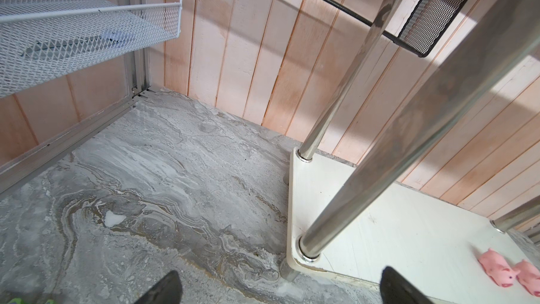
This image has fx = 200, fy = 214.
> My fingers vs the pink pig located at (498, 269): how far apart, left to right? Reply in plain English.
To line the gripper up with the pink pig located at (498, 269), it needs to move 0.321 meters right.
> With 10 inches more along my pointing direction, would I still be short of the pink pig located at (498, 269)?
no
